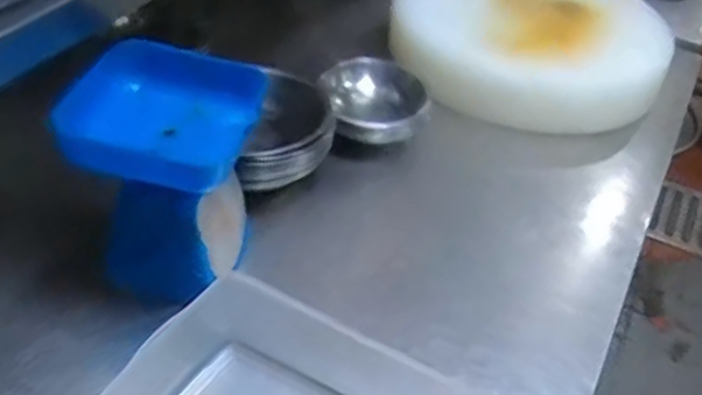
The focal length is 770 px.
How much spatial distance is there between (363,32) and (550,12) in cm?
35.4

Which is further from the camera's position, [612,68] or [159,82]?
[612,68]

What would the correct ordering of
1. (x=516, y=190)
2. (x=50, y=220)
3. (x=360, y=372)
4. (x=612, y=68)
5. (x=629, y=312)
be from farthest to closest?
(x=629, y=312)
(x=612, y=68)
(x=516, y=190)
(x=50, y=220)
(x=360, y=372)

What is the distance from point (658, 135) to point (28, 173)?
2.835 ft

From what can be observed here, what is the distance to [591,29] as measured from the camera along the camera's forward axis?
1154 millimetres

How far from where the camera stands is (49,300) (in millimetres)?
759

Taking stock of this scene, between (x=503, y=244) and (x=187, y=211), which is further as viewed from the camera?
(x=503, y=244)

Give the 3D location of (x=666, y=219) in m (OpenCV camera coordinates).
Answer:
(0.851, 0.060, 2.060)

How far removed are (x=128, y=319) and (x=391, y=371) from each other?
274mm

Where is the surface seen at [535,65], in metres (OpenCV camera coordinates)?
(0.284, -0.203, 1.175)

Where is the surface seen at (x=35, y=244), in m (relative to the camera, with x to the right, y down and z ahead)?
(-0.329, 0.049, 0.803)

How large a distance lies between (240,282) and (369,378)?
0.458ft

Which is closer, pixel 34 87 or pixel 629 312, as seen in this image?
pixel 34 87

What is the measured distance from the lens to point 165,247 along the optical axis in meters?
0.726

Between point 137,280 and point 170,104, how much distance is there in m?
0.172

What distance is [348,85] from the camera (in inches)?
39.00

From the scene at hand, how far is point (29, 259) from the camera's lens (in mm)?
790

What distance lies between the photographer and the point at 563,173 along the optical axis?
102.1cm

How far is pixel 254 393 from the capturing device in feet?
2.180

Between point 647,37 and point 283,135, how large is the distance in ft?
1.968

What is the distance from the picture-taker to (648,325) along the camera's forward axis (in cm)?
176.4

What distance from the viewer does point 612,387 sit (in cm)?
162.0

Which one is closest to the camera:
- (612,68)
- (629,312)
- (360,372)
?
(360,372)
